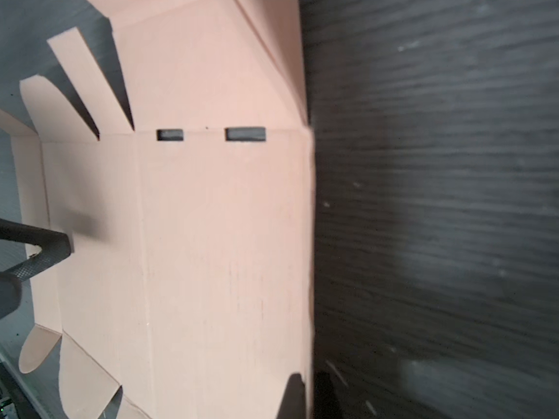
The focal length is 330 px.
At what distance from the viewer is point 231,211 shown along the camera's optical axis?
4.50 inches

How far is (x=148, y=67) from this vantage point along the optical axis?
13.2 centimetres

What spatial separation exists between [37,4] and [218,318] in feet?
0.70

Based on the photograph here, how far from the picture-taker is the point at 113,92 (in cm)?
15.4

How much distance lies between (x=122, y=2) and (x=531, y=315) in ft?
0.52

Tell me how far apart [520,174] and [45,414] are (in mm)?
453

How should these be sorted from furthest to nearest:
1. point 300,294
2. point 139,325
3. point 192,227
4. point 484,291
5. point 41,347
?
point 41,347
point 139,325
point 192,227
point 300,294
point 484,291

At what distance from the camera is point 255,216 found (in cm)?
10.9

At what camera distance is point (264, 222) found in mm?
107

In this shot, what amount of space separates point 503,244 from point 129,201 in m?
0.15

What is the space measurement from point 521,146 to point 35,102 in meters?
0.25

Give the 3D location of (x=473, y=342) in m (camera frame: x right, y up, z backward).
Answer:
(0.047, -0.030, -0.075)

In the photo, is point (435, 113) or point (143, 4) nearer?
point (435, 113)

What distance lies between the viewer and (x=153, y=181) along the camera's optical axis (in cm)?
14.4

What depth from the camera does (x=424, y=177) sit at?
77 millimetres

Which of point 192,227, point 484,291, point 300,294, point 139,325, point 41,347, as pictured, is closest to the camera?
point 484,291

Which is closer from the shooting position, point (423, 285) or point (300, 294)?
point (423, 285)

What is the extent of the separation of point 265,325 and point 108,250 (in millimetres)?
110

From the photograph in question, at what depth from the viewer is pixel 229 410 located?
0.442 ft

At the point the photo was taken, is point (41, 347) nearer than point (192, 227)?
No

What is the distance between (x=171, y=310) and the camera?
0.491ft

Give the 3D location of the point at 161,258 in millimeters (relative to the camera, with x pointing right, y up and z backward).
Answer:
(-50, -20, -149)

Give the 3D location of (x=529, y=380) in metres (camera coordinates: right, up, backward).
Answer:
(0.056, -0.036, -0.068)
